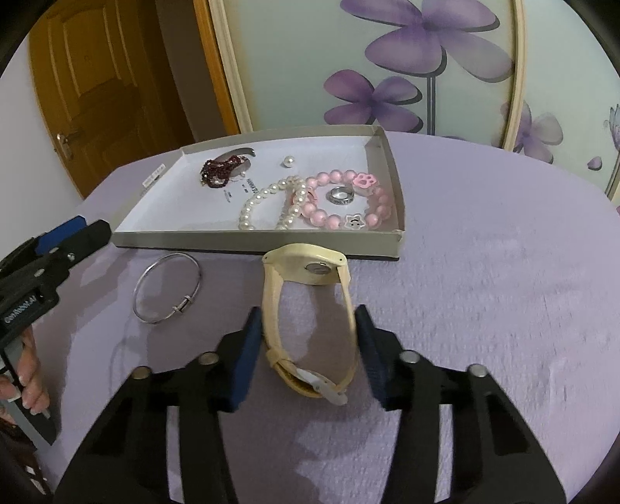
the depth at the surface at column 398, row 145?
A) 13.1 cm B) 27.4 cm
B
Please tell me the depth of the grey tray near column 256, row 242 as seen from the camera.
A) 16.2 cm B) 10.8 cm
A
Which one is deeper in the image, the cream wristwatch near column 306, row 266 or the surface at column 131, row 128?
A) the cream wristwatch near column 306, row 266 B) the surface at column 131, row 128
B
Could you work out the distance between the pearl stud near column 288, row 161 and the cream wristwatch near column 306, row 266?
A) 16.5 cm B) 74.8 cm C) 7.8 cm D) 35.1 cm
A
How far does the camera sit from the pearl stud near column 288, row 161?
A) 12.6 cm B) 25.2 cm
B
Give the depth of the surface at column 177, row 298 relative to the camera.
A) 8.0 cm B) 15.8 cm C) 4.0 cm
B
